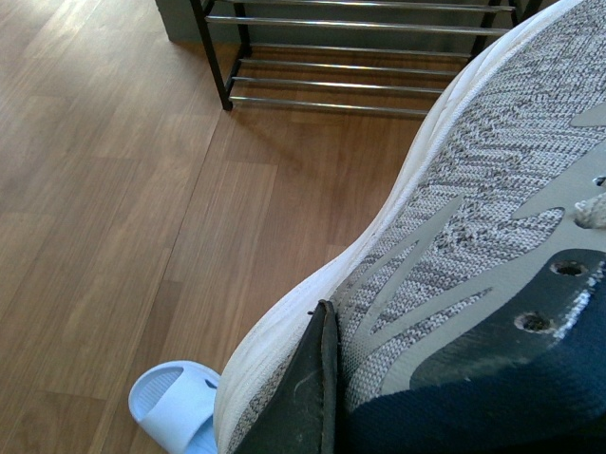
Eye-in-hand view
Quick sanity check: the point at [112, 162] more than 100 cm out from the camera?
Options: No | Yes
No
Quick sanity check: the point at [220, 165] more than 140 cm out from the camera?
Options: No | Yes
No
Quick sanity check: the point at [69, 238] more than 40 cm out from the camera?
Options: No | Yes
Yes
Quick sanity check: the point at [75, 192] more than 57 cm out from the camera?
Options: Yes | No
Yes
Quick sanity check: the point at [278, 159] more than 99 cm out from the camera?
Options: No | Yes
No
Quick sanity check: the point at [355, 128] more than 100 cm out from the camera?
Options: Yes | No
No
